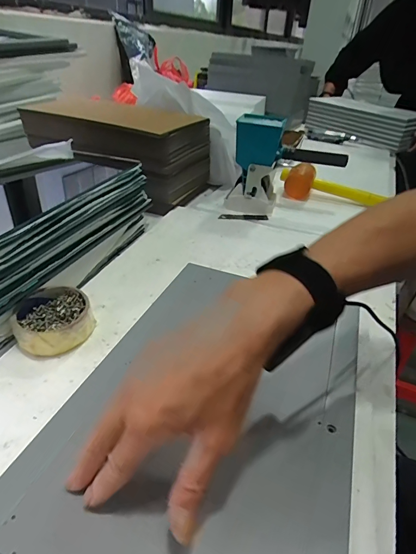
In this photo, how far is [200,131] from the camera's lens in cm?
83.9

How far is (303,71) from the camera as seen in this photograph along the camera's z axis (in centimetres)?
164.2

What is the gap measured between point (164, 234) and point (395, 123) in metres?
1.443

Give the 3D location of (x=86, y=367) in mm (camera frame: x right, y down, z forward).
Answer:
(-133, 98, 388)

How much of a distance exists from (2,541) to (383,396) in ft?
1.208

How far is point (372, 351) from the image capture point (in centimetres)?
45.0

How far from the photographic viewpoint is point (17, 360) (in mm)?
390

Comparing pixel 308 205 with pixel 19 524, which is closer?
pixel 19 524

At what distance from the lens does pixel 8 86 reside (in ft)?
3.152

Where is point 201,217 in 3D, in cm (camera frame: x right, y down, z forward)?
(-1.4, -12.5, 75.3)

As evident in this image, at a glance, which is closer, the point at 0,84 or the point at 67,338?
the point at 67,338

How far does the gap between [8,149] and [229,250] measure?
1.969 feet

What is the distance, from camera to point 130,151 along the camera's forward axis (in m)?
0.725

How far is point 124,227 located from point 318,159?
44.7 centimetres

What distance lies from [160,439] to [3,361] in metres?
0.260

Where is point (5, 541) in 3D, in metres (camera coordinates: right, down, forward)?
(-0.135, 0.177, 0.238)

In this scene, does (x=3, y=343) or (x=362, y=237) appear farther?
(x=3, y=343)

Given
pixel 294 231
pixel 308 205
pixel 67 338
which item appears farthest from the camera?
pixel 308 205

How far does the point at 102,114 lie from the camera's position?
900mm

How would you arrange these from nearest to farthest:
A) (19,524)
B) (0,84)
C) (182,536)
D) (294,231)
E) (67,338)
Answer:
(182,536) → (19,524) → (67,338) → (294,231) → (0,84)

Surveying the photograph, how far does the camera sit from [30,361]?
0.390 meters

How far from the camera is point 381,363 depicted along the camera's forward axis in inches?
17.09

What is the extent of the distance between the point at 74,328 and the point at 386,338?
0.397m
